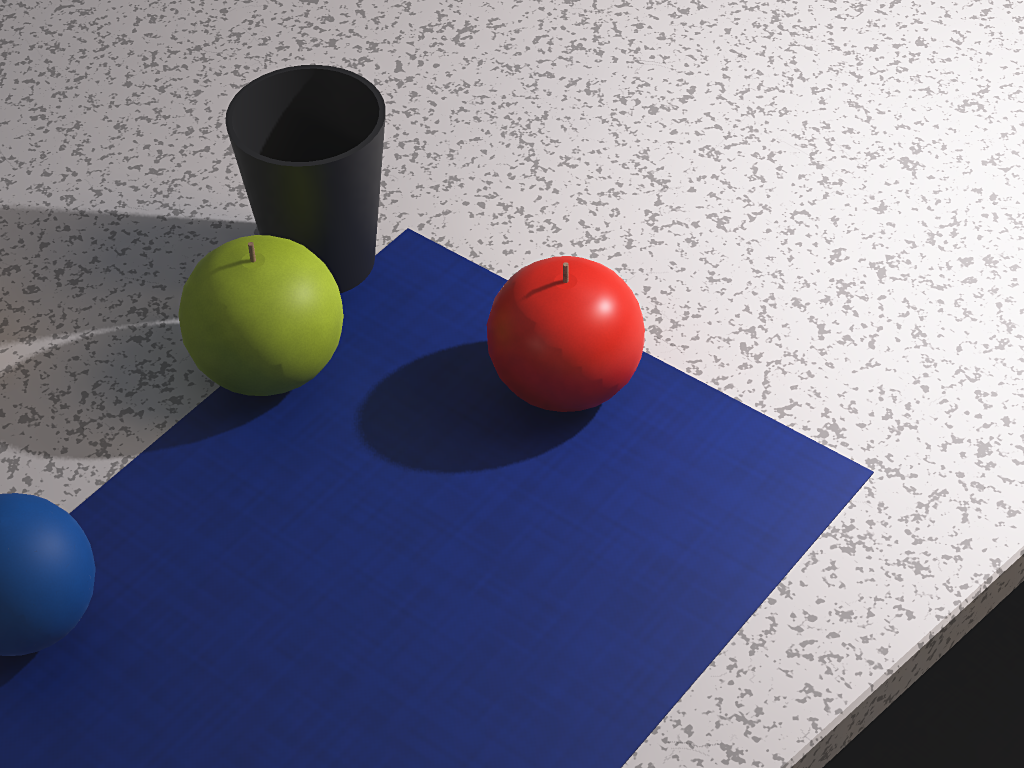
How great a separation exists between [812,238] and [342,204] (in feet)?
0.790

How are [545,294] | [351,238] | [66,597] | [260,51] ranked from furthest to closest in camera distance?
[260,51] > [351,238] > [545,294] > [66,597]

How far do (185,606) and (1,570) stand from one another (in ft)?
0.297

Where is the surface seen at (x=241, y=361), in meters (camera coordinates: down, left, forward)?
(-0.010, 0.121, 0.911)

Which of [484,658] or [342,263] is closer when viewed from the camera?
[484,658]

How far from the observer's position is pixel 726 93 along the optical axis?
43.48 inches

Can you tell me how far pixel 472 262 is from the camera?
101.4cm

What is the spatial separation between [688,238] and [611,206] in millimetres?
45

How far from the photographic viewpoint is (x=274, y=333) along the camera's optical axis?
90.7cm

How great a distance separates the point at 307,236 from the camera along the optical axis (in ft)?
3.159

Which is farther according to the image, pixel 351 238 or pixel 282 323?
pixel 351 238

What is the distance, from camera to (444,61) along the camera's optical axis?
1128 millimetres

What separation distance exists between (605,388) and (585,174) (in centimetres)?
18.5

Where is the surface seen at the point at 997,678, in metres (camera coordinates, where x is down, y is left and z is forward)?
(0.236, -0.390, 1.641)

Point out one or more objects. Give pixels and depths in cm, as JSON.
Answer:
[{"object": "cup", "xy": [319, 190], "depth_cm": 93.8}]

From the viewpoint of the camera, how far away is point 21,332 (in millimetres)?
987

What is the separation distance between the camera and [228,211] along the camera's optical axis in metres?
1.045

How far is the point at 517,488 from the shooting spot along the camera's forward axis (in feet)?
2.992
